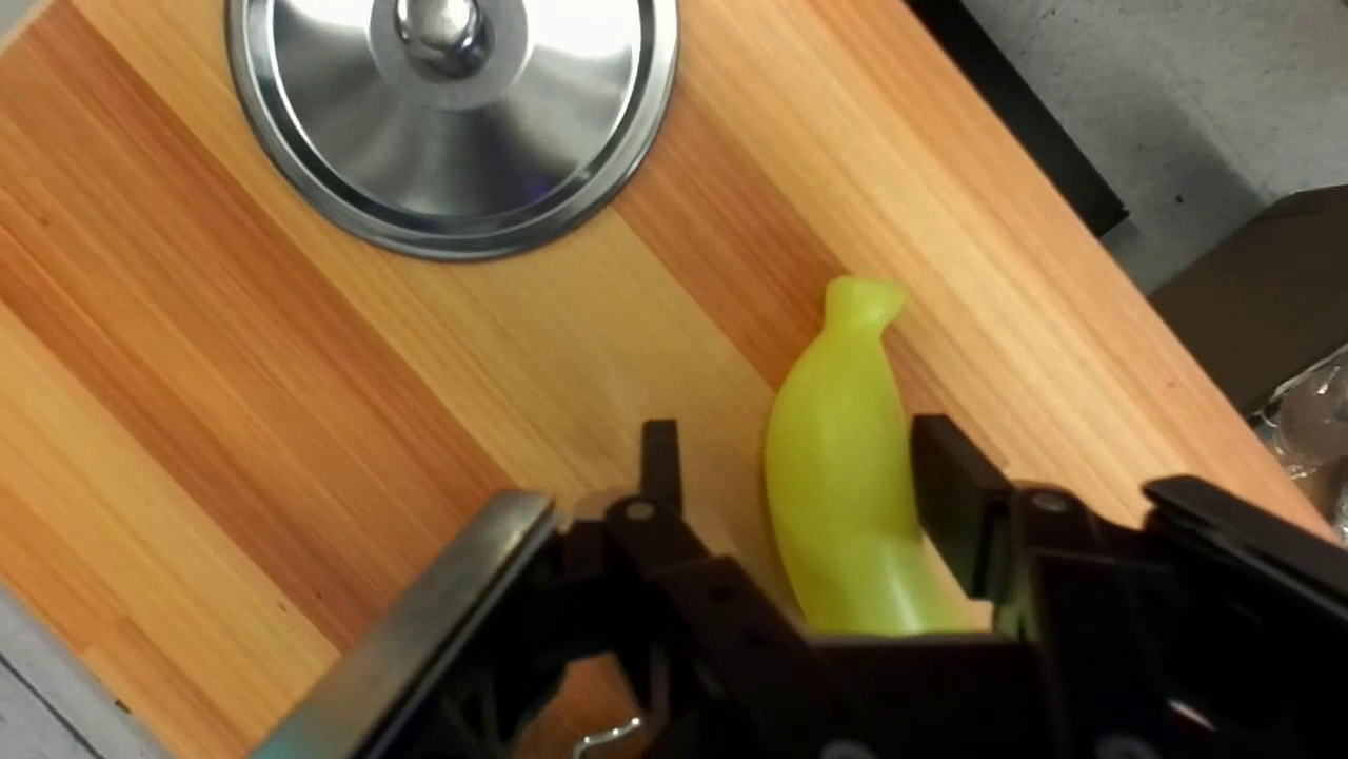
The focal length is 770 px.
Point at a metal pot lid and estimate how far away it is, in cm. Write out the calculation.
Location: (456, 114)
Opposite edges: (254, 129), (657, 129)
Span in the image = 657 - 254 = 403 px
Physical span: about 9.1 cm
Distance from the camera = focal length * physical span / span in the image = 770 * 9.1 / 403 = 17.4 cm
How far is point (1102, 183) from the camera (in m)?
0.765
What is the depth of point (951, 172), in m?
0.177
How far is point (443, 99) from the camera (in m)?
0.174
